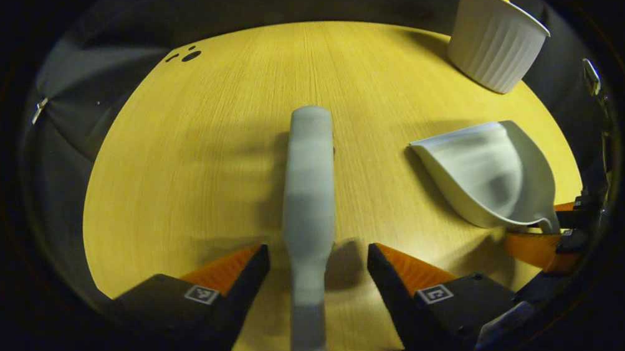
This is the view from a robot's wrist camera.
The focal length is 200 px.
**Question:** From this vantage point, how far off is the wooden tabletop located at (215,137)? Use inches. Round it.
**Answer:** about 9 inches

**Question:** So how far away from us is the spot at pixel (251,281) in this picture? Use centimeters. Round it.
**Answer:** about 10 centimeters

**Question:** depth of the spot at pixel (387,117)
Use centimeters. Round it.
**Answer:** about 22 centimeters

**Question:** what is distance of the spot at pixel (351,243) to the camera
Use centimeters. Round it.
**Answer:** about 17 centimeters

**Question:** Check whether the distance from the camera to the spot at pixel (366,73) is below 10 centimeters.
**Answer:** no

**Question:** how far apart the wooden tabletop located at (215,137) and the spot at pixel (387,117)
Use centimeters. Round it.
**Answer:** about 22 centimeters

